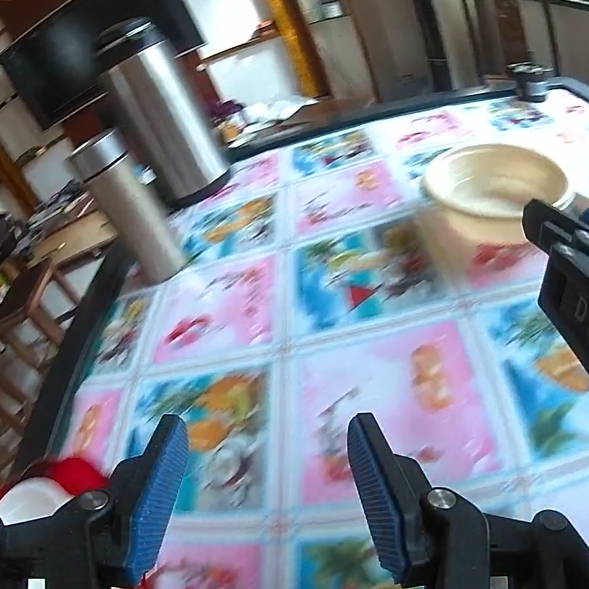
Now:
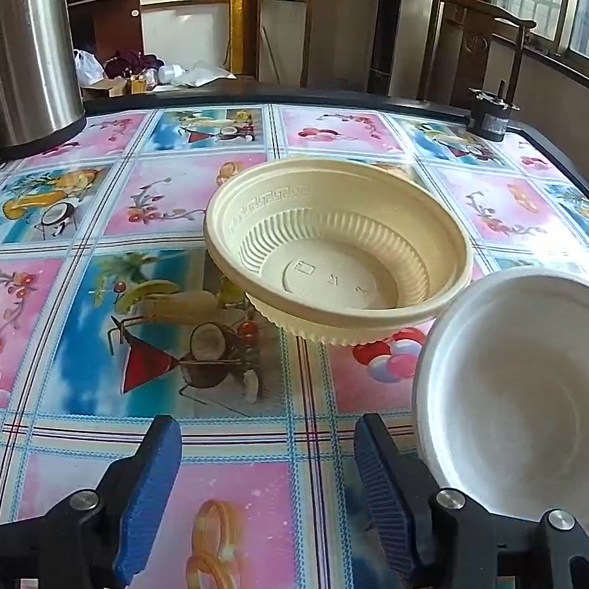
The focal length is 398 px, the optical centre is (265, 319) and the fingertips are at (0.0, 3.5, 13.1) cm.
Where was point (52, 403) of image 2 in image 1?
[306, 328]
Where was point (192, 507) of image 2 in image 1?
[407, 352]
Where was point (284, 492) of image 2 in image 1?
[457, 334]
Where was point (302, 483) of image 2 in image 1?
[465, 328]
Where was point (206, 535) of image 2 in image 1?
[421, 363]
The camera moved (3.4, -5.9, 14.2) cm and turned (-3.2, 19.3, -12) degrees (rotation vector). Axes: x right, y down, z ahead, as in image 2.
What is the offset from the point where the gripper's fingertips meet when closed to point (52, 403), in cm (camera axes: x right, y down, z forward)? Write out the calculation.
Match in image 1: (306, 328)
Lens distortion: too large to triangulate
Estimated depth: about 18.1 cm
Right of the camera: about -11.0 cm
Down from the camera: about 4.3 cm
Offset = (right, down, depth) - fingertips = (-11.0, 4.3, 18.1) - (0.0, 3.5, 13.1) = (-11.0, 0.8, 5.0) cm
Between the fingers? no
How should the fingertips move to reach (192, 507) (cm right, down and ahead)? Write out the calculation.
Match in image 1: (407, 352)
Lens distortion: too large to triangulate
Estimated depth: about 15.1 cm
Right of the camera: about -3.0 cm
Down from the camera: about 7.8 cm
Offset = (right, down, depth) - fingertips = (-3.0, 7.8, 15.1) - (0.0, 3.5, 13.1) = (-3.0, 4.3, 2.0) cm
Between the fingers? no
